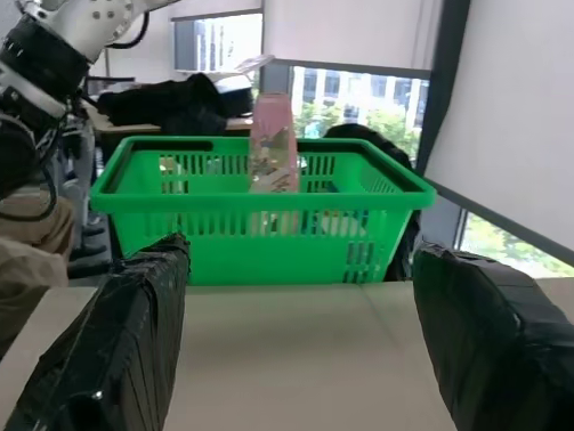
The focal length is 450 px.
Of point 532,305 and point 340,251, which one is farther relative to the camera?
point 340,251

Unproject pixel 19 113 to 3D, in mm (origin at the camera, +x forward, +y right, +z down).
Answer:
(315, -195, -75)

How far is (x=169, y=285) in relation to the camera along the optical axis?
0.267 ft

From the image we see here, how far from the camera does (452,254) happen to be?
8.8 cm

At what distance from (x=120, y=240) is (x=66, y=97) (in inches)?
8.46

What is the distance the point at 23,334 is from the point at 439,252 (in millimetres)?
404

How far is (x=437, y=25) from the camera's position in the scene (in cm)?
106.9

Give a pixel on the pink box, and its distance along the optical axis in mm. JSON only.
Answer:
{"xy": [273, 145], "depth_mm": 625}

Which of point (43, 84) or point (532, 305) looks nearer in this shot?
point (532, 305)

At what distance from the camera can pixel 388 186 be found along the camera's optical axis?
66.6cm

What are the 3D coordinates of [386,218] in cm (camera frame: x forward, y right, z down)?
(55.5, 11.9, 0.4)

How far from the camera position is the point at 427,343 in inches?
3.81

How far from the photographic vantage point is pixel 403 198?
541 mm

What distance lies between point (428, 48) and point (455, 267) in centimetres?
116.1

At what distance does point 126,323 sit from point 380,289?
51.6 cm

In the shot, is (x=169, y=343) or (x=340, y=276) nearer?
(x=169, y=343)

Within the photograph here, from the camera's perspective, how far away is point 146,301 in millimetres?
69

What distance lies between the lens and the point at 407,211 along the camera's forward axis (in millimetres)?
553
